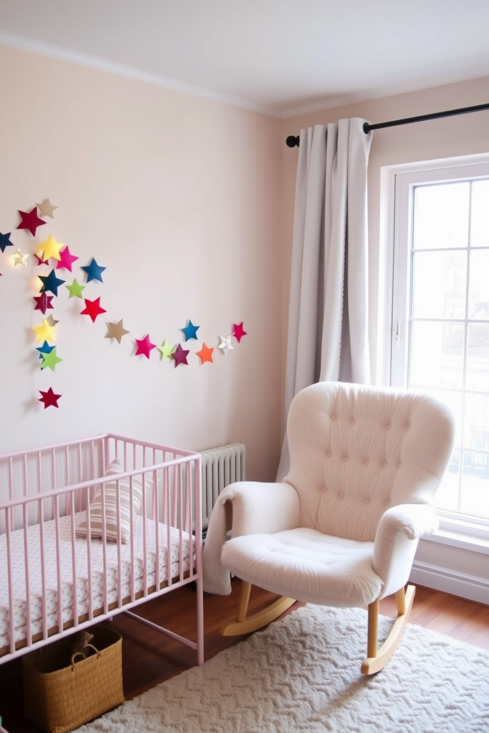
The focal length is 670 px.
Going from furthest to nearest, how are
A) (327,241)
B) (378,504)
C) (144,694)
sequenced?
1. (327,241)
2. (378,504)
3. (144,694)

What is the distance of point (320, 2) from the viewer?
223cm

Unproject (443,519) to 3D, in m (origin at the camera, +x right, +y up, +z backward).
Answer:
(0.96, -0.74, -3.25)

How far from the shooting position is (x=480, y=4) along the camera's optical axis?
2252mm

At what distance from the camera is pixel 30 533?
2453mm

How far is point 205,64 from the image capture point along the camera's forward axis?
9.36 ft

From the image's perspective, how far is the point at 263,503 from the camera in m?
2.71

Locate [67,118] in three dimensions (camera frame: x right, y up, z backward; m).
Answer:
(-0.70, 0.98, -2.66)

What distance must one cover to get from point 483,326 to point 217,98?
5.49 feet

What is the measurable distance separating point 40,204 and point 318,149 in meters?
1.43

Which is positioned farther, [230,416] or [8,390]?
[230,416]

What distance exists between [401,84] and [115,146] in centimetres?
136

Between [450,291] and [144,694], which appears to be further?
[450,291]

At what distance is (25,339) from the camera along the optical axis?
257 centimetres

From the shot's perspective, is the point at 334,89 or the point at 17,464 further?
the point at 334,89

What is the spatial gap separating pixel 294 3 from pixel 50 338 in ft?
4.91

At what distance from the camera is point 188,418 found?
3.28 meters

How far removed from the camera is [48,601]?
201 cm

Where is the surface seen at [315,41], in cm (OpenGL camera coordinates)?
(28, 126, -260)

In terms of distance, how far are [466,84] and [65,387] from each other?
2169 mm

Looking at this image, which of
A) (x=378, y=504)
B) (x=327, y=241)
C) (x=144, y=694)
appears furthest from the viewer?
(x=327, y=241)

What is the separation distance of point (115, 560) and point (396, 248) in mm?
2043

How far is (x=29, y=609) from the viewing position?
1925 millimetres
